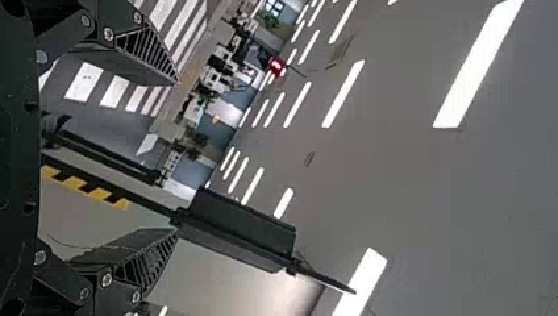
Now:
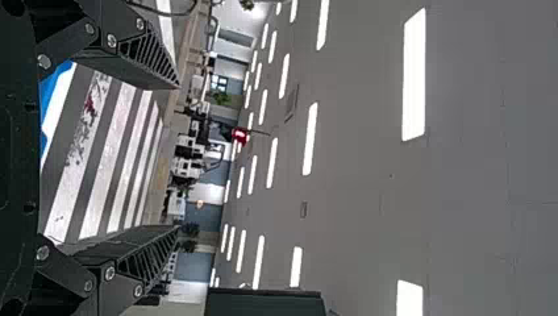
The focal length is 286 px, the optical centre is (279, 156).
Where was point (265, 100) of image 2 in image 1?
[313, 41]
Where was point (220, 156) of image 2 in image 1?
[250, 81]
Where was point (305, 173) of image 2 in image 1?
[325, 125]
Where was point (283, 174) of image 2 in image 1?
[303, 119]
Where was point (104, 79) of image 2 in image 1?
out of view
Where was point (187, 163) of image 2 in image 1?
[216, 76]
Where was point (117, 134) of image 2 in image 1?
[160, 18]
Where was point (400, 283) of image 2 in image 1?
[369, 250]
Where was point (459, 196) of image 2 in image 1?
[461, 197]
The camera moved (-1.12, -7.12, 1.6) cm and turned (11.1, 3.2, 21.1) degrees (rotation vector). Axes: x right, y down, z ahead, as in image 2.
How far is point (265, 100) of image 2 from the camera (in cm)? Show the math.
Same point in image 1: (313, 41)
Lens distortion: small
With the camera's turn undone = (313, 41) rotated by (-11.1, -3.2, -21.1) degrees = (264, 99)
Disparity in x = 264 - 265 = -1 px, too small to triangulate
Depth by eye ≈ 928.1 cm
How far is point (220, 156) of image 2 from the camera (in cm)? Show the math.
Same point in image 1: (250, 81)
Lens distortion: small
With the camera's turn undone = (250, 81) rotated by (-11.1, -3.2, -21.1) degrees = (220, 154)
Disparity in y = 154 - 156 = -2 px, too small to triangulate
Depth by eye ≈ 1255.9 cm
